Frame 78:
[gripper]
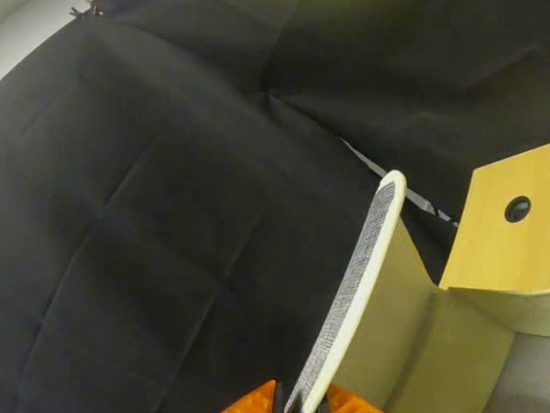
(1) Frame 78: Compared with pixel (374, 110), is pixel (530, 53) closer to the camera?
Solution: Yep
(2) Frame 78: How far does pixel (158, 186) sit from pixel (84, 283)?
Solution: Somewhere around 36.2 cm.
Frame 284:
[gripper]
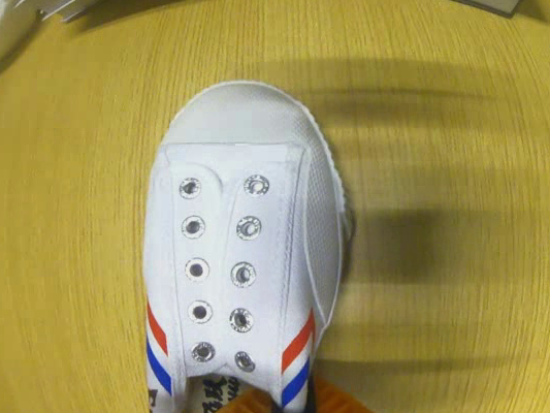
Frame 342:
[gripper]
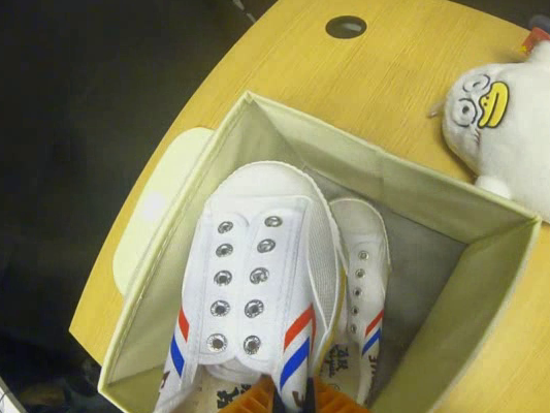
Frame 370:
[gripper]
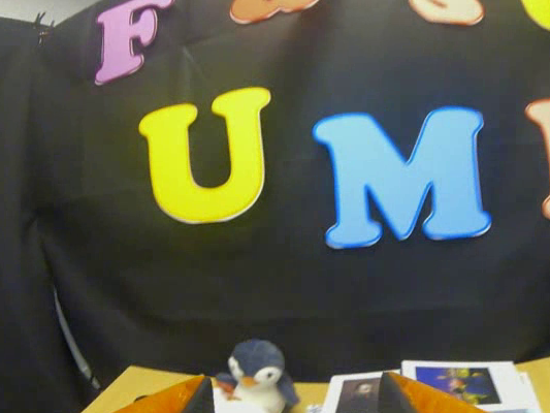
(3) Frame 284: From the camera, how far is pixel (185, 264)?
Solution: That's 12.2 cm.
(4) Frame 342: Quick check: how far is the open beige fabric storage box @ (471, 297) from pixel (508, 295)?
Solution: Close to 6.1 cm.
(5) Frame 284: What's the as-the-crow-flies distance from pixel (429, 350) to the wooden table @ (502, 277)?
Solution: It's about 6.2 cm.
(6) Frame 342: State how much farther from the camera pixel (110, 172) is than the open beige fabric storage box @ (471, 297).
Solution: That's about 62.8 cm.
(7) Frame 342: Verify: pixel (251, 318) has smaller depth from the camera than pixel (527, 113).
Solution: Yep
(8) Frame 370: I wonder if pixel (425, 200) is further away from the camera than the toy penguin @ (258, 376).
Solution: Yep
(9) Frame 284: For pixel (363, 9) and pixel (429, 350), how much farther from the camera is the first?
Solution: About 3.0 cm.
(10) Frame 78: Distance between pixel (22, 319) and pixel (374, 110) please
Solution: About 113.3 cm apart.
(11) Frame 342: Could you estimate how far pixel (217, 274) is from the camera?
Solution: It's 14.6 cm away.
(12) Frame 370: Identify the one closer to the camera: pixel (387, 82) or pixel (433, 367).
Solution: Going with pixel (433, 367).
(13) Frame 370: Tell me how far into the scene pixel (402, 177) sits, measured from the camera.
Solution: Close to 65.8 cm.
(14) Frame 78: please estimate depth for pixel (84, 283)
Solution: 76.9 cm from the camera.
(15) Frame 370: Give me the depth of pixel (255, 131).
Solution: It's 74.2 cm away.
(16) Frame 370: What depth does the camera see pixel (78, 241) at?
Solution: 91.2 cm.
